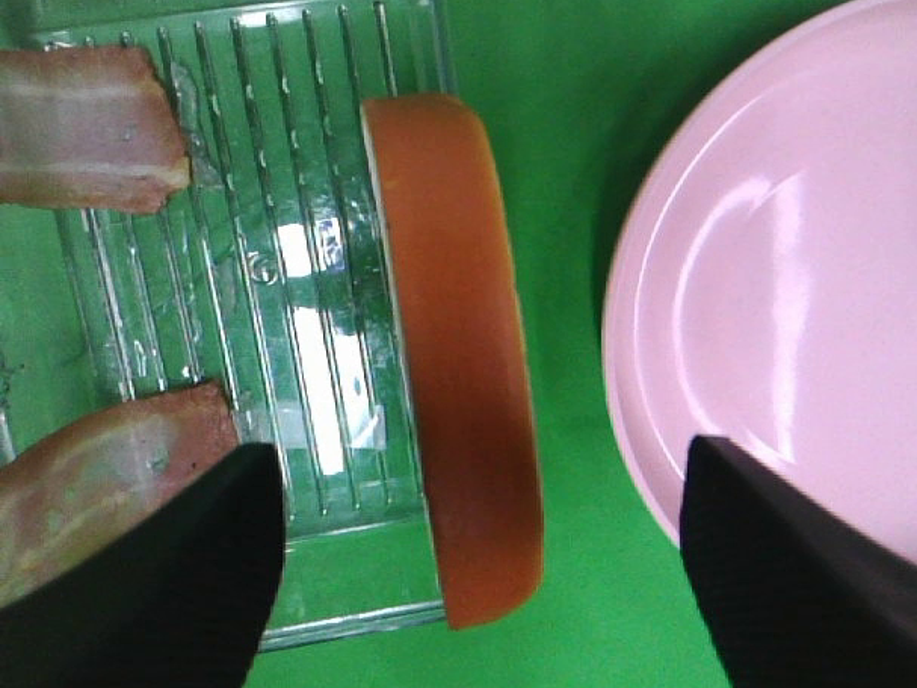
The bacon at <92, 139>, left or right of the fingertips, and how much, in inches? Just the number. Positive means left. +4.6
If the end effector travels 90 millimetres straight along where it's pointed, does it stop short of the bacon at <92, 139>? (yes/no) Yes.
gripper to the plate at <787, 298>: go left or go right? right
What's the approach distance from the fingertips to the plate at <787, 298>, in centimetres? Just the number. 13.2
